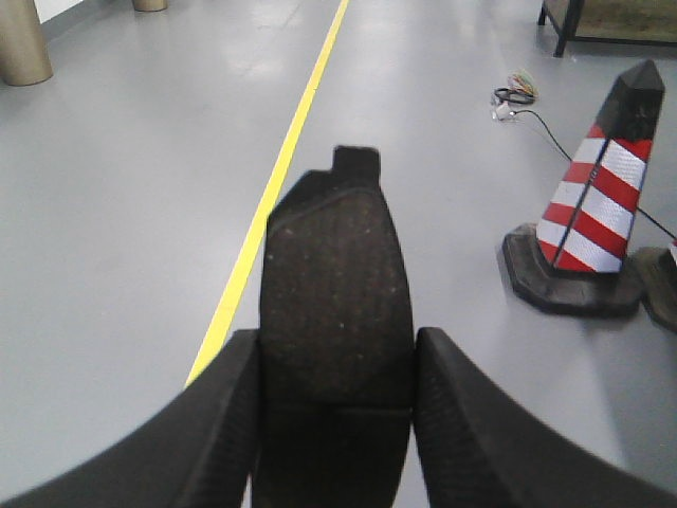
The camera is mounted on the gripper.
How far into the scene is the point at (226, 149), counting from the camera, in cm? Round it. about 221 centimeters
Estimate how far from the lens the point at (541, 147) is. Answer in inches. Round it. about 90 inches
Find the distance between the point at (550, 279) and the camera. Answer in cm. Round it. about 154 centimeters
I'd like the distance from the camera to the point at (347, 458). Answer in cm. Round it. about 13 centimeters
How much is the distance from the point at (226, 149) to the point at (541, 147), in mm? about 1351 millimeters
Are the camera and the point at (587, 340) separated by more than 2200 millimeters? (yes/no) no
